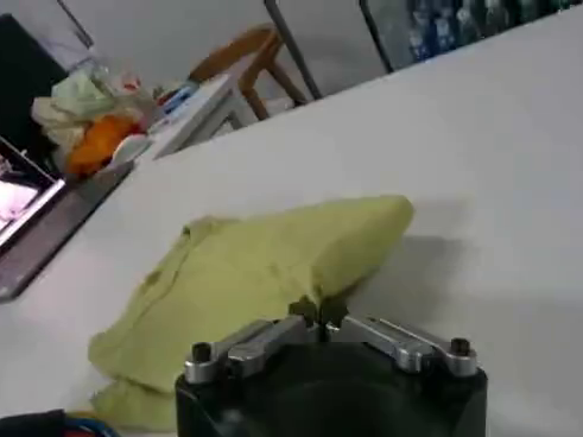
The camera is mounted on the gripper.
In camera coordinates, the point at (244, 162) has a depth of 0.544 metres.
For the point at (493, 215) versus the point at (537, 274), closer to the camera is the point at (537, 274).
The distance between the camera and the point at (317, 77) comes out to 2.019 metres.
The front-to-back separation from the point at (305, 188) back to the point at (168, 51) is 1.865 metres.
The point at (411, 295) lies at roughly 0.239 metres from the camera.
